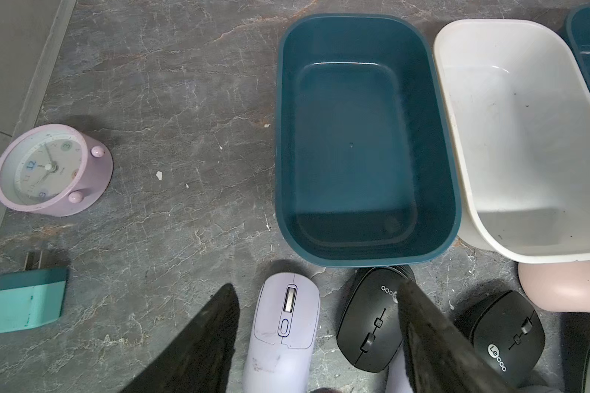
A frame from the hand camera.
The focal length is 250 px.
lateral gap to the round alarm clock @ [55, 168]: 10.5 in left
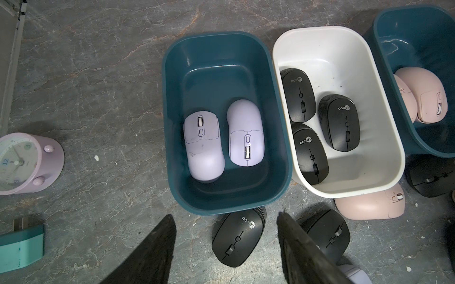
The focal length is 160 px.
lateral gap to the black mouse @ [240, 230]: 0.8 in right
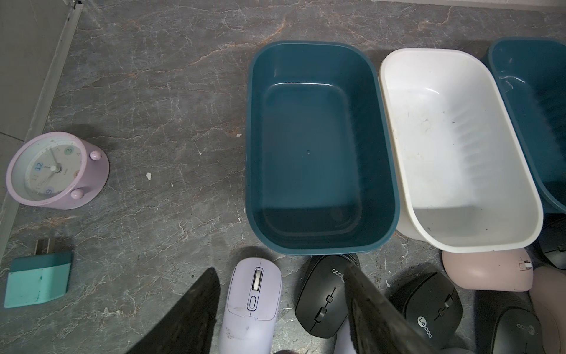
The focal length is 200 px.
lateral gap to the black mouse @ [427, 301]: 6.5 in right
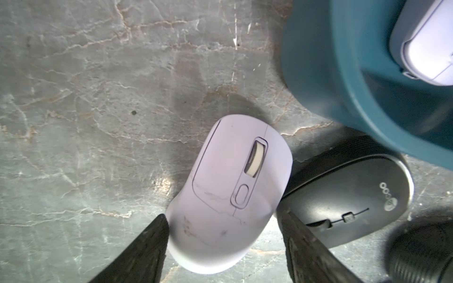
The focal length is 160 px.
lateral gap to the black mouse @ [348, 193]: 3.0 in right
